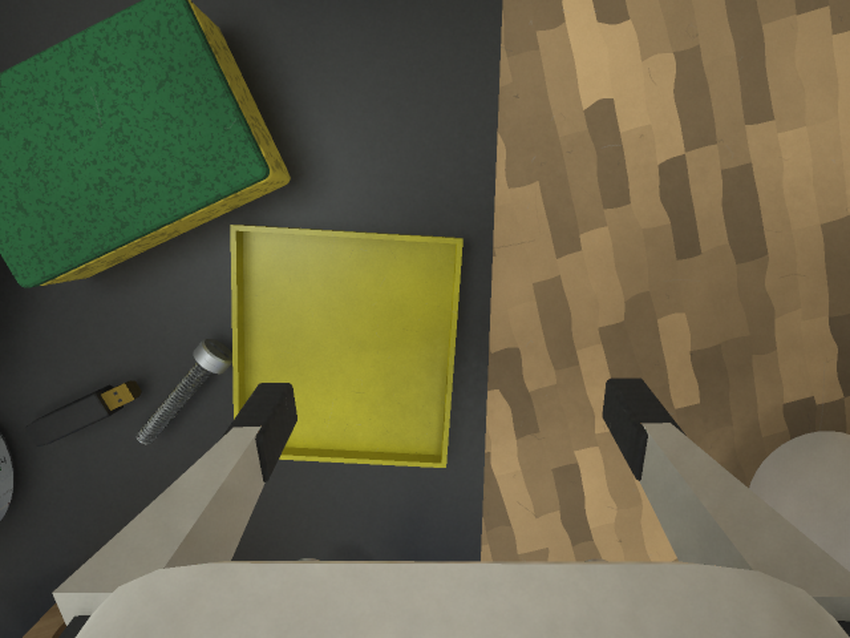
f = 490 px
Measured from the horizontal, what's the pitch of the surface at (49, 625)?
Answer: Approx. 90 deg
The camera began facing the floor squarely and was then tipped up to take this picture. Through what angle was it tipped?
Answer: Approx. 11 deg
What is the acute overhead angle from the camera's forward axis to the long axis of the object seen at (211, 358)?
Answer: Approx. 44 deg
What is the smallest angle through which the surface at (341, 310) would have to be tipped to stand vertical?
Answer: Approx. 90 deg
